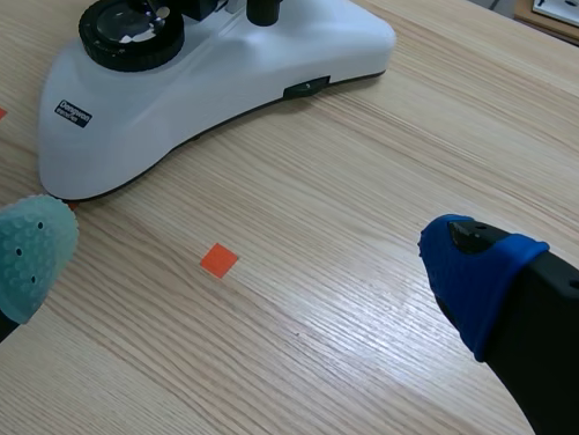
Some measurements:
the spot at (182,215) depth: 318 mm
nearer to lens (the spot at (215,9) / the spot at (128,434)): the spot at (128,434)
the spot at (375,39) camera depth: 376 mm
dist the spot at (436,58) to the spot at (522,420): 323 mm
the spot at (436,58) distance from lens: 440 mm
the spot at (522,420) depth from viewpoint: 276 mm
